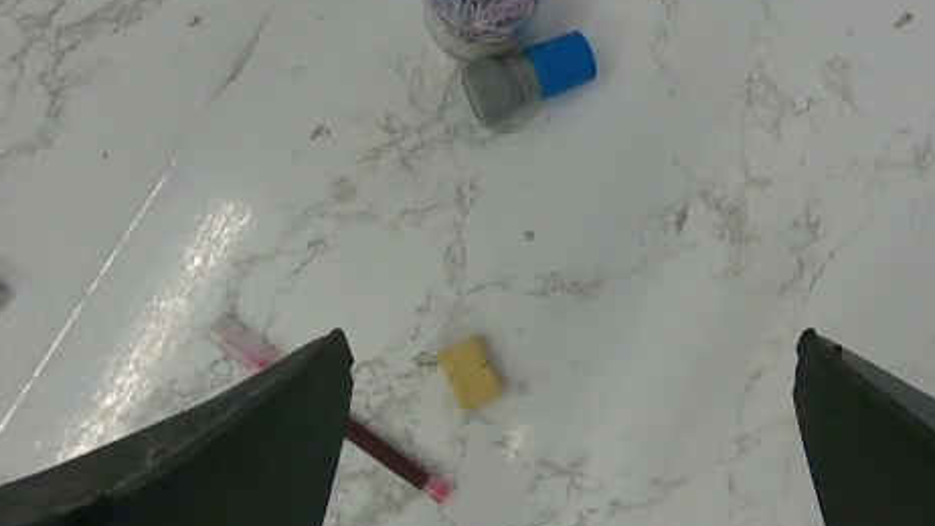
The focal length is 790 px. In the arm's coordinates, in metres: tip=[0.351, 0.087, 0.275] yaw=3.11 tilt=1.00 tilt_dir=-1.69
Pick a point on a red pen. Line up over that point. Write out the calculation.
Red pen: pixel (233, 338)
Spot straight below the gripper: (507, 354)
Offset right in the image ~ -0.134 m
Offset up in the image ~ 0.009 m
Image right, in the arm's axes = (cos(yaw), sin(yaw)) = (cos(3.11), sin(3.11)) = (-1.000, 0.032)
Image up, in the arm's axes = (-sin(yaw), cos(yaw)) = (-0.032, -1.000)
Move = offset right * image right + offset up * image up = -0.134 * (-1.000, 0.032) + 0.009 * (-0.032, -1.000) = (0.134, -0.013) m
New position = tip + move = (0.351, 0.087) + (0.134, -0.013) = (0.485, 0.074) m
Length of the move = sqrt(0.134**2 + (-0.013)**2) = 0.135 m
Lined up already (within 0.02 m)? 0.135 >= 0.02, so no
